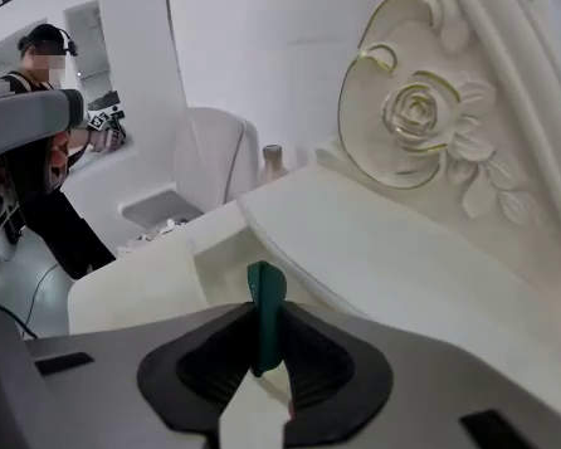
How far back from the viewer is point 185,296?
217 millimetres

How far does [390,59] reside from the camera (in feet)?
0.389

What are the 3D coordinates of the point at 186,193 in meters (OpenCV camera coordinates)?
(-0.413, -0.135, 0.771)

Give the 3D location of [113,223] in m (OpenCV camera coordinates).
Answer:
(-0.743, 0.007, 0.677)

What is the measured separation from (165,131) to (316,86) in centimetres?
71.5

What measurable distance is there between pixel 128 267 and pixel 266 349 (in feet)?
0.883

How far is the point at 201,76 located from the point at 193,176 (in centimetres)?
40.7

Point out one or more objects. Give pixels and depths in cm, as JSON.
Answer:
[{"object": "thin dark green makeup stick", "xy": [268, 312], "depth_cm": 10.4}]

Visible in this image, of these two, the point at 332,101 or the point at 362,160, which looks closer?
the point at 362,160

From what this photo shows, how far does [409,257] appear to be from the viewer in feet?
0.466

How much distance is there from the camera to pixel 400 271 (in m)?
0.133

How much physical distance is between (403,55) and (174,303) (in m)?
0.352

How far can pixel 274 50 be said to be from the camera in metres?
0.240

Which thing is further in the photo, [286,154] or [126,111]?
[126,111]

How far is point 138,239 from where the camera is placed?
2.209ft

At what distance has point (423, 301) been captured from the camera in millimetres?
114

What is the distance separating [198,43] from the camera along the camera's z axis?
1.237 ft

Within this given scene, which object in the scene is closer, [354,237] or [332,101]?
[354,237]
